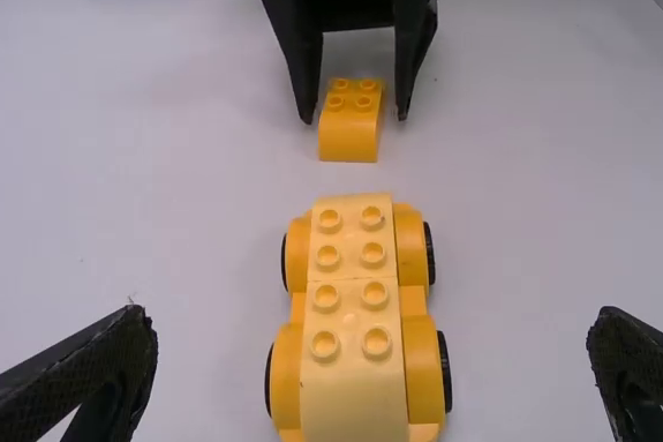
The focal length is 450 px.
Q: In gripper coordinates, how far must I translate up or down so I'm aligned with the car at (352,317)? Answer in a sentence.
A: The up/down offset of the car at (352,317) from the tool axis, in the end effector's frame, is 4cm down.
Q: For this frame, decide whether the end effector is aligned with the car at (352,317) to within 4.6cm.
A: yep
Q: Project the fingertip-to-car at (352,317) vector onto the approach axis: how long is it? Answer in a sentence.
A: Moving straight along its axis, the tool tip reaches the level of the car at (352,317) after 4cm.
